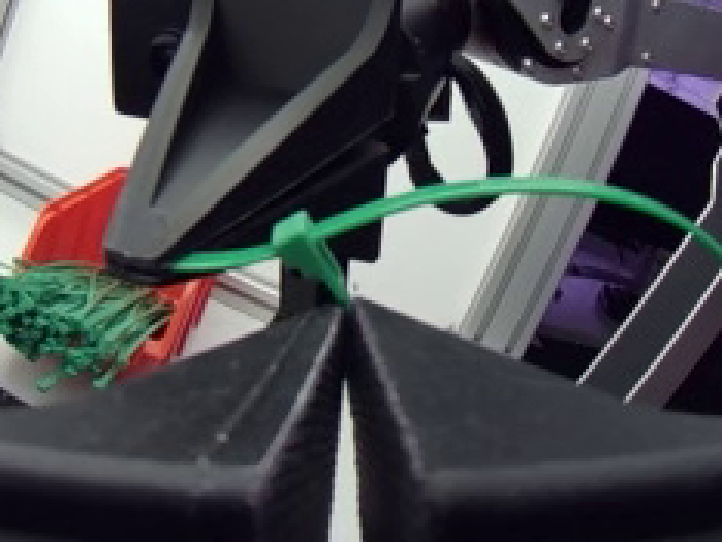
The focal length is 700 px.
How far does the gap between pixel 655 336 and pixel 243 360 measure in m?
0.399

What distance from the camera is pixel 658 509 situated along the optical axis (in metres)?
0.040

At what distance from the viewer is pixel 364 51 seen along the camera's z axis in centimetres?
13.7

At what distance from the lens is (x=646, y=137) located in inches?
66.19

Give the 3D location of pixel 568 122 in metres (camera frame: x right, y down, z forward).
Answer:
(0.226, -0.156, 0.727)

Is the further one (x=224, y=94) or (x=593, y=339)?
(x=593, y=339)

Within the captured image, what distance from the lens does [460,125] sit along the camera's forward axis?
0.773 metres

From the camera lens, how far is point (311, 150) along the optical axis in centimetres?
12.9

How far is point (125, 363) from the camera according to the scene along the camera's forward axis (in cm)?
49.6

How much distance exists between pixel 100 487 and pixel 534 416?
1.33 inches

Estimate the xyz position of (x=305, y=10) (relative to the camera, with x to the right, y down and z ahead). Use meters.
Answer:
(-0.012, -0.057, 0.146)

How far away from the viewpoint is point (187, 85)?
13.0 centimetres

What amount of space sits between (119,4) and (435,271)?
657 millimetres

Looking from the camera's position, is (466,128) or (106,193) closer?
(106,193)

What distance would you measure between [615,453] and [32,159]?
92.7cm

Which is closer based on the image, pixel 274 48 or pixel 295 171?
pixel 295 171

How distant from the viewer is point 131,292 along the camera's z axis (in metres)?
0.600
